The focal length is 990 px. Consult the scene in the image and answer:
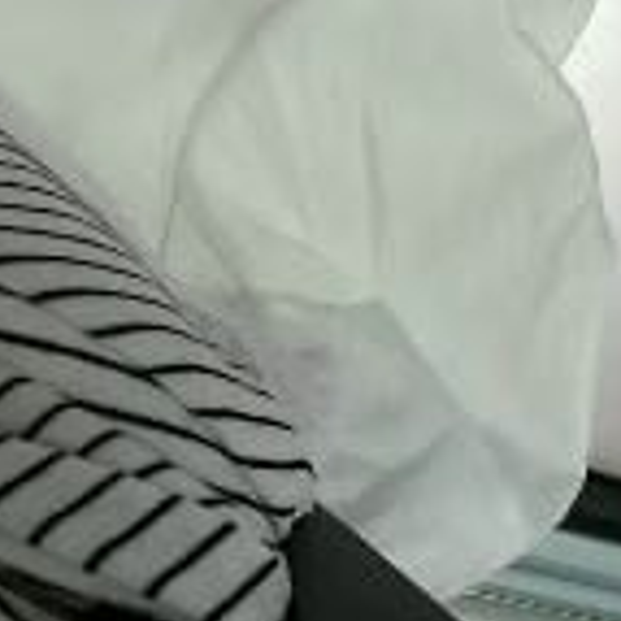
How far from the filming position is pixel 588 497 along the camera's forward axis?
0.372m

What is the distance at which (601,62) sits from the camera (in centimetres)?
30.5

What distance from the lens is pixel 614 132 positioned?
0.314 metres

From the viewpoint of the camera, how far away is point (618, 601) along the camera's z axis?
0.394 metres

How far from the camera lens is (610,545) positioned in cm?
38.2

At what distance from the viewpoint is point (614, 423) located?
358 mm

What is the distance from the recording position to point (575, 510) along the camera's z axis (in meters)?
0.374

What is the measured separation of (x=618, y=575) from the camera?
1.274 ft

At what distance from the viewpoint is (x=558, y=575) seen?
0.386 metres
